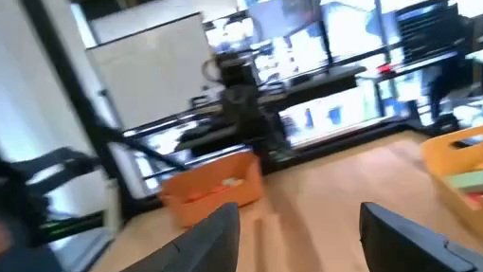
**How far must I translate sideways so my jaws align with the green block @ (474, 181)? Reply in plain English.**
That's 10.0 inches to the right.

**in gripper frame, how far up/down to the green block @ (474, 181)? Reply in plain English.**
Move 4.3 inches down.

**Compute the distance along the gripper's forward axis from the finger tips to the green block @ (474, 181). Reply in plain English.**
10.7 inches ahead.

